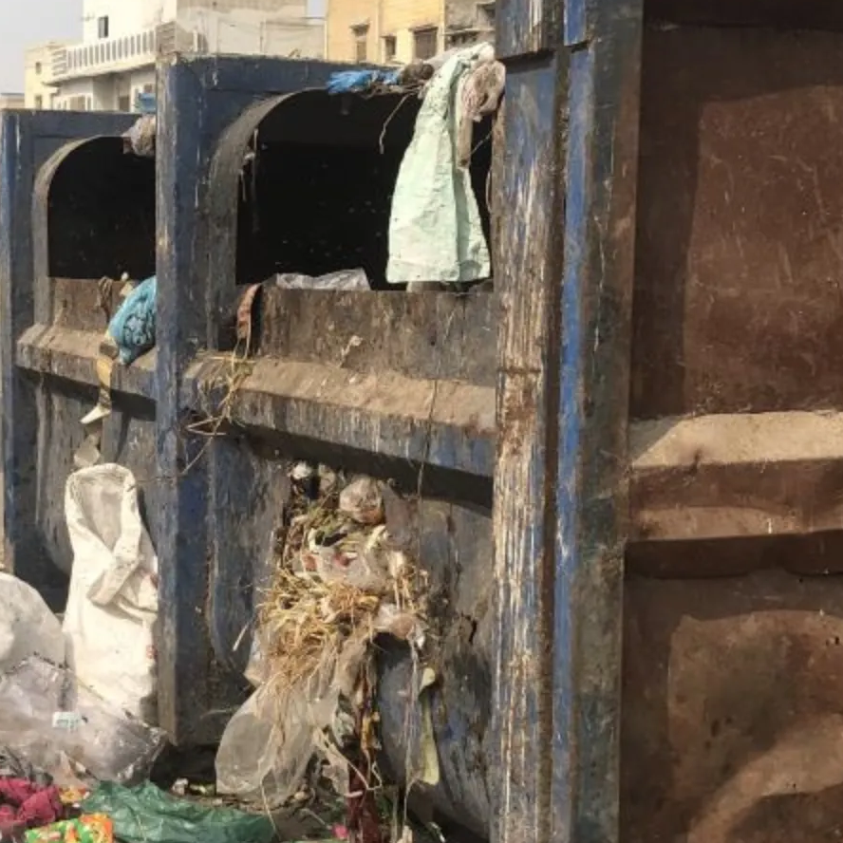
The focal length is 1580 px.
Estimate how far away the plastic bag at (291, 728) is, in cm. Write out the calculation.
Endpoints: (351, 643), (257, 810)
True span ≈ 36.1 cm
Span in the image = sqrt((351 - 257)^2 + (810 - 643)^2) = 192 px
Distance = focal length * true span / span in the image = 1580 * 36.1 / 192 = 297.1 cm
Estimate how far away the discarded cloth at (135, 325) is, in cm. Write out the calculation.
Endpoints: (137, 282), (135, 361)
True span ≈ 18.6 cm
Span in the image = sqrt((137 - 135)^2 + (361 - 282)^2) = 79 px
Distance = focal length * true span / span in the image = 1580 * 18.6 / 79 = 372.0 cm
